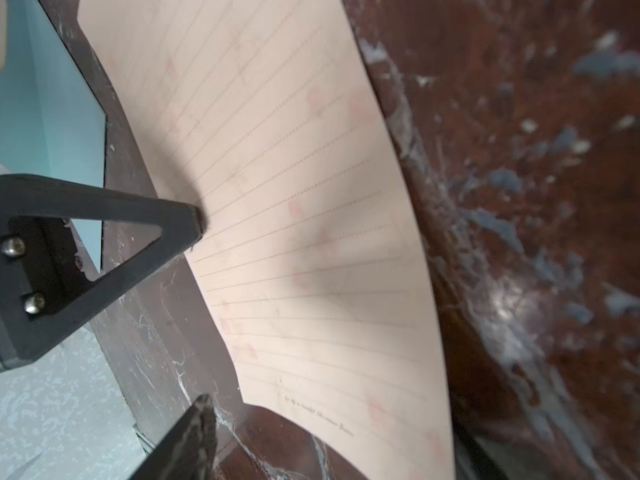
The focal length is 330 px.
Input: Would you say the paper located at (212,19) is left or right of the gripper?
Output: I'm going with left.
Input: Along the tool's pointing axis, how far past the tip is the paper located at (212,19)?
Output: 56 mm from the fingertips.
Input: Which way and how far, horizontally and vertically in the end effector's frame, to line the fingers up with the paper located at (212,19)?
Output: It's 34 mm to the left and 96 mm up in the gripper's frame.
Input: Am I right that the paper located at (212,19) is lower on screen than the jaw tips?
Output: No.
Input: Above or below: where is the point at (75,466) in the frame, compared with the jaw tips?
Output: The point at (75,466) appears below the jaw tips in the frame.
